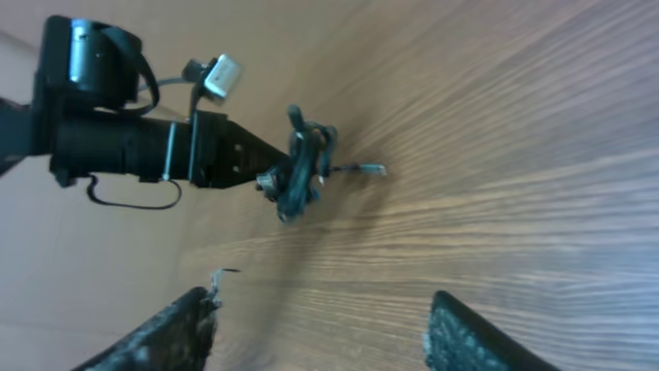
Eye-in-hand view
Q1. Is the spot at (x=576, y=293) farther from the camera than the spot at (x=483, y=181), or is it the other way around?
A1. spot at (x=483, y=181)

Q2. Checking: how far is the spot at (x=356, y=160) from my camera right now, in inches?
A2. 15.9

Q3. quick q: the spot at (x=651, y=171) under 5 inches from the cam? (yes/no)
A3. no

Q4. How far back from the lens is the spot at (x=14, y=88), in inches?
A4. 30.1

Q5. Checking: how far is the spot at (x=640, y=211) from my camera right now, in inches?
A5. 6.9

